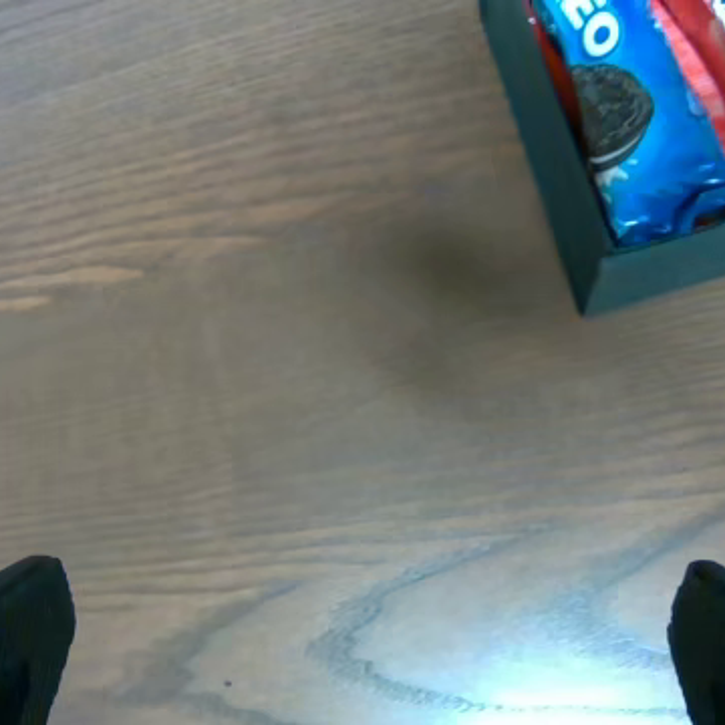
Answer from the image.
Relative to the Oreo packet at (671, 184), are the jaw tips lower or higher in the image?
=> Lower.
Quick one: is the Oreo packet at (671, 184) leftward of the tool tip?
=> No.
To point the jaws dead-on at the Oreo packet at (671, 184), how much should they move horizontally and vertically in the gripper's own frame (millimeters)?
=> Right 108 millimeters; up 28 millimeters.
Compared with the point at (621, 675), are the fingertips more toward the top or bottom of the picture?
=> Top.
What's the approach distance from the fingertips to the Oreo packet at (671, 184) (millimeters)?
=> 164 millimeters.
